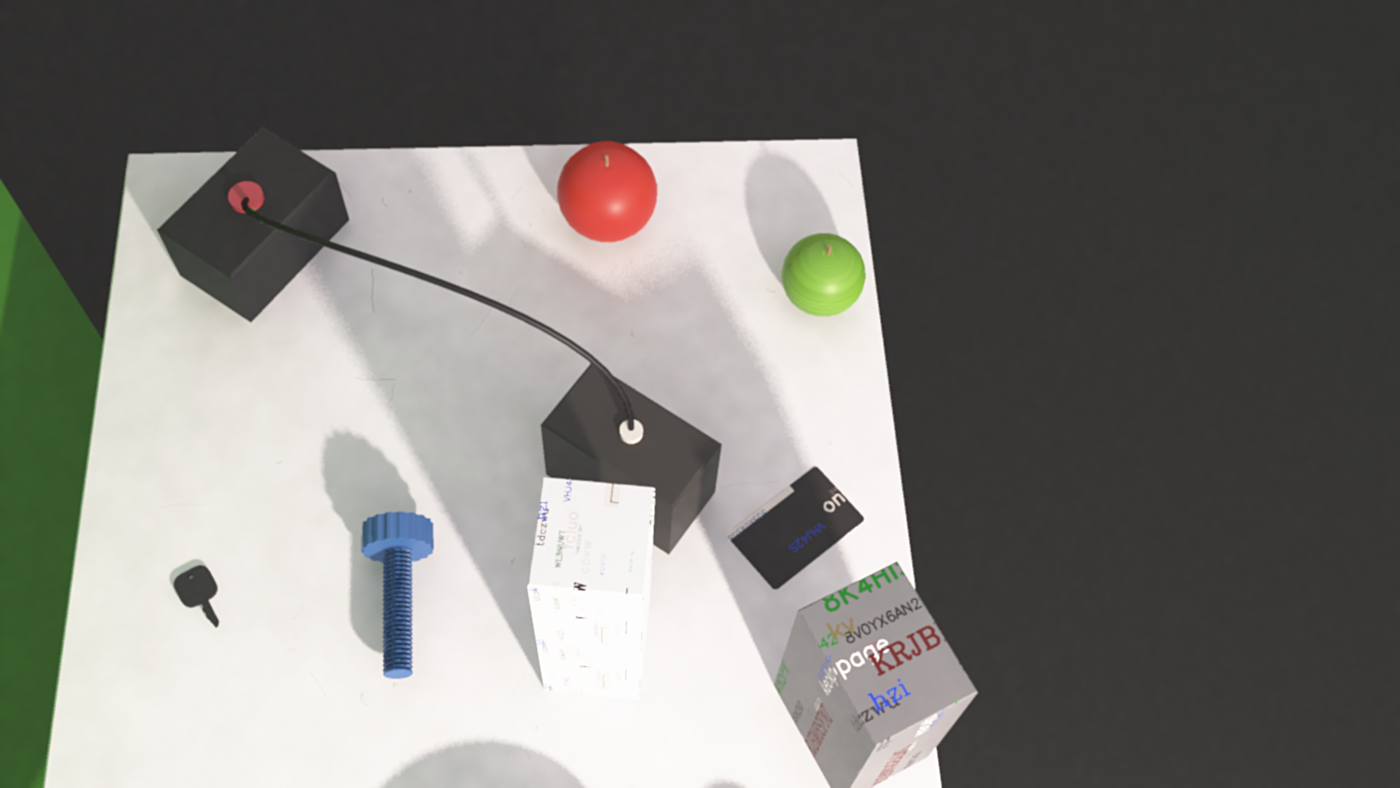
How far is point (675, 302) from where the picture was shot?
114.2 cm

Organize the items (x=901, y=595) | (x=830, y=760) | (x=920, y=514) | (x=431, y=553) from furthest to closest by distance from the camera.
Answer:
1. (x=920, y=514)
2. (x=431, y=553)
3. (x=830, y=760)
4. (x=901, y=595)

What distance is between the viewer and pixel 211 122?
2.050 meters

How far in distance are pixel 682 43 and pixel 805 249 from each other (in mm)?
1123

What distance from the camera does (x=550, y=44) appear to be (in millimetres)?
2138

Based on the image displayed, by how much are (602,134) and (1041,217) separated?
0.611m

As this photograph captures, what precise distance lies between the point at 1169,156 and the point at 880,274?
46.5 centimetres

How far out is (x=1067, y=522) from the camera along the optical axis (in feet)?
6.039

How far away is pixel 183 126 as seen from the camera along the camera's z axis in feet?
6.710

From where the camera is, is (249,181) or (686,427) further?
(249,181)

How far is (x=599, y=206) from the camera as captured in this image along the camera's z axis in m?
1.108

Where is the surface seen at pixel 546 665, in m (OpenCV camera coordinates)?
(-0.097, 0.171, 0.948)

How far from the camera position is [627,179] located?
1110mm

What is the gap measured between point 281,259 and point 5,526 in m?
0.339

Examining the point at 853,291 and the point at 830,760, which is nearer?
the point at 830,760

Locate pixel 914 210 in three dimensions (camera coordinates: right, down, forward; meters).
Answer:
(0.291, -0.249, 2.039)

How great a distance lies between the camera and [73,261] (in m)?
1.942
